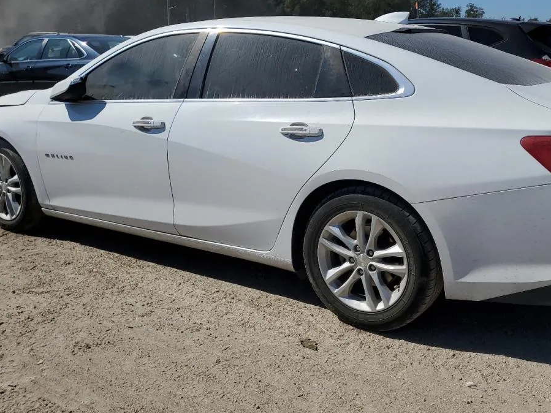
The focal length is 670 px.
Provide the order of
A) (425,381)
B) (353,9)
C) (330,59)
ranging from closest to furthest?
(425,381) → (330,59) → (353,9)

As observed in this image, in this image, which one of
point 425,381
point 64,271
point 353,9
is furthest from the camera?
point 353,9

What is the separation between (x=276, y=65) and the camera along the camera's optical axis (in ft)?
12.4

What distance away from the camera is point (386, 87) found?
337 cm

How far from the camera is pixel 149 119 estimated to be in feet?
13.6

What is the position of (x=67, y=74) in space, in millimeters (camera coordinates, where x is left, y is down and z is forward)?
(3627, -2311, 11831)

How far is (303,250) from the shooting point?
368 cm

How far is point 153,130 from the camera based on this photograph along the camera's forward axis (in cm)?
412

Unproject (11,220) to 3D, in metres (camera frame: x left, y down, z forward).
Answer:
(1.98, 0.10, 5.19)

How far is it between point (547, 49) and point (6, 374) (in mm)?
7284

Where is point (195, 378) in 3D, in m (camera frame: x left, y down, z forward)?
(0.36, 0.78, 3.09)

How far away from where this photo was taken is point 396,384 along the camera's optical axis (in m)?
2.98

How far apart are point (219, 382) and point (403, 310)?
0.96 m

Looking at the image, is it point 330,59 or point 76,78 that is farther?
point 76,78

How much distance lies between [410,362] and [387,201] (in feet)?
2.54

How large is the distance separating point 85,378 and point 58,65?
9.90 meters

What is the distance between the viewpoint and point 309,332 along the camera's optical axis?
354 cm

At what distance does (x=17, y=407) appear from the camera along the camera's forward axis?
290 centimetres

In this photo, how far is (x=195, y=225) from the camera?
4.03 m

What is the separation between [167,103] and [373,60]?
4.49 ft

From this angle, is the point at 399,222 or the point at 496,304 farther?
the point at 496,304

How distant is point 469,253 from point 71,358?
195cm

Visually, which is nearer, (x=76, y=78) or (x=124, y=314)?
(x=124, y=314)
